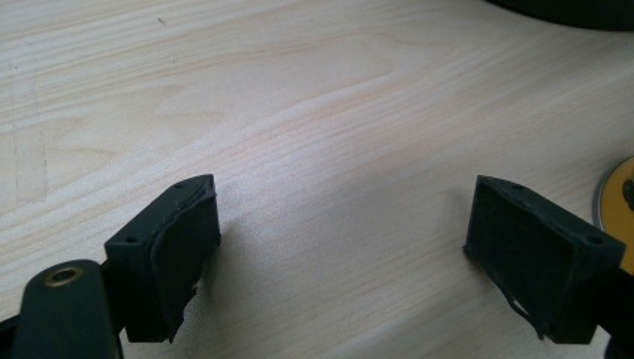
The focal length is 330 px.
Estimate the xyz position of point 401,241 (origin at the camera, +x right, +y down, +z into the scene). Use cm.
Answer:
(3.0, 2.2, 11.6)

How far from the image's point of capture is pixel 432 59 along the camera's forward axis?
0.511 feet

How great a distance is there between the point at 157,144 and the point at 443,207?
0.378 ft

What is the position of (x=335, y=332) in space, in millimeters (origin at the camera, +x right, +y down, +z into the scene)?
(6, 49, 103)

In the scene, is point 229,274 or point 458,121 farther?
point 458,121

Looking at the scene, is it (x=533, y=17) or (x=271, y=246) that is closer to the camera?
(x=271, y=246)

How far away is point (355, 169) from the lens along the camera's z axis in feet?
0.421

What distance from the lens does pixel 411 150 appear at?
133 mm

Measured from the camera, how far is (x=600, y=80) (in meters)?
0.151

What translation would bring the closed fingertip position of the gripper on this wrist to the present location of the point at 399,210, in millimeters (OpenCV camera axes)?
(21, 4, 8)

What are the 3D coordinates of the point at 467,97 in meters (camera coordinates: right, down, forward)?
(0.068, -0.037, 0.146)

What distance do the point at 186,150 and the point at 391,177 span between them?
3.24 inches

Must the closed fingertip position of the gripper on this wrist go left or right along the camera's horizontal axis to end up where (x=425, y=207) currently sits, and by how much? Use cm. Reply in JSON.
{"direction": "right", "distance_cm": 3.1}

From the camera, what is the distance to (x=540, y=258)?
0.071m

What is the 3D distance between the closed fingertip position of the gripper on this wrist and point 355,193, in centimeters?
1.2

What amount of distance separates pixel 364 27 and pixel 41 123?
0.152 meters

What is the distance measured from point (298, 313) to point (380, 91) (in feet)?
0.323

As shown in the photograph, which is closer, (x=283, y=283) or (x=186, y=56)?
(x=283, y=283)

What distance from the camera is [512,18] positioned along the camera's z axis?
172 millimetres

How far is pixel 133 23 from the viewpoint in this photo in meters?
0.162

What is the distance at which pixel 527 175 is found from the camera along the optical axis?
128 mm

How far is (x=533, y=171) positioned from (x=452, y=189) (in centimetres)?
3.4

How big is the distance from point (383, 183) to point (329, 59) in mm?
68

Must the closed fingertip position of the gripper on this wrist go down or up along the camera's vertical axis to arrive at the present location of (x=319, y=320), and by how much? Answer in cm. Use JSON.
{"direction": "down", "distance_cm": 3.8}

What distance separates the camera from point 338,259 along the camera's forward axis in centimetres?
11.3
